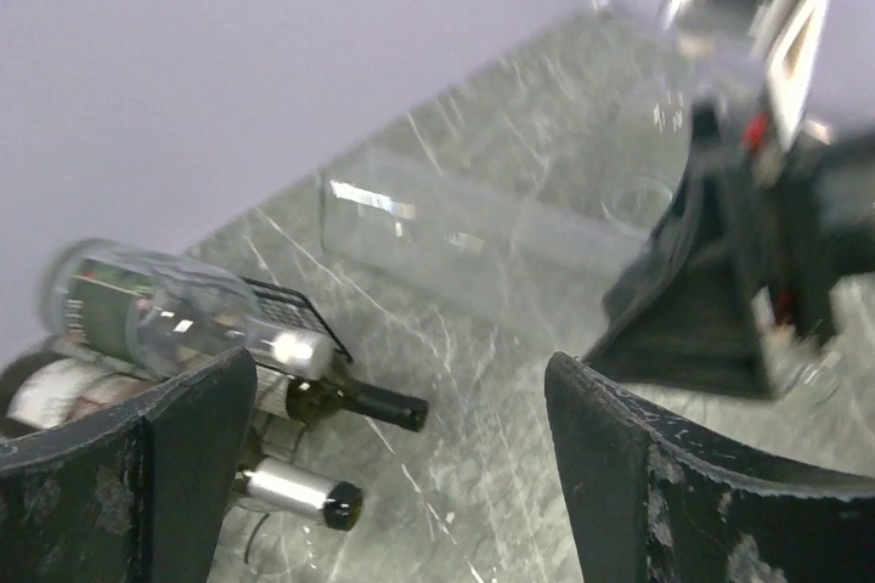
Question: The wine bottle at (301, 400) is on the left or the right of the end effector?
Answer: For the wine bottle at (301, 400), it's left.

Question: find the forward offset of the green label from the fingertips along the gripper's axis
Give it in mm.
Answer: About 162mm.

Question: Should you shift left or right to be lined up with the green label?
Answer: The answer is left.

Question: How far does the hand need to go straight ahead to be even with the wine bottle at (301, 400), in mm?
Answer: 138mm.

